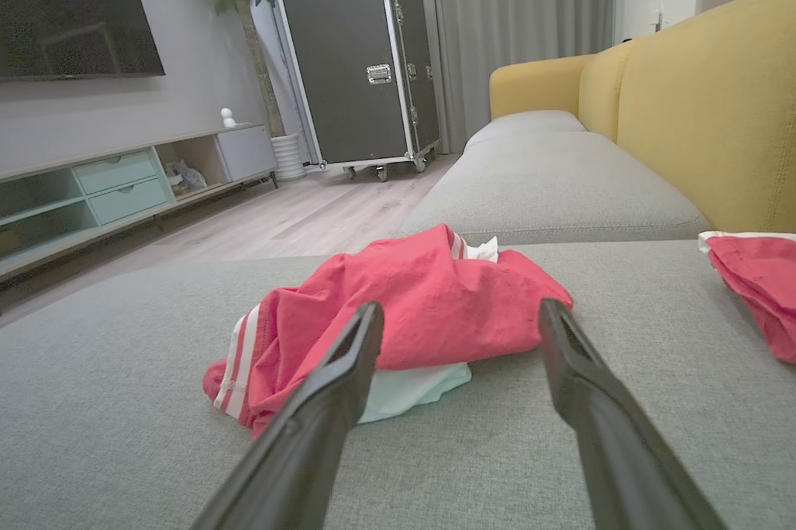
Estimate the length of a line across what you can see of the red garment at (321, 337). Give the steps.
Physical size ≈ 25.3 cm
Endpoints: (205, 375), (538, 268)
Apparent size = √((538 − 205)² + (375 − 268)²) = 350 px
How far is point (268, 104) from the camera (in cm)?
312.0
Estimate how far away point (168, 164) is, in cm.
236.9
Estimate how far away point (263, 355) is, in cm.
23.0
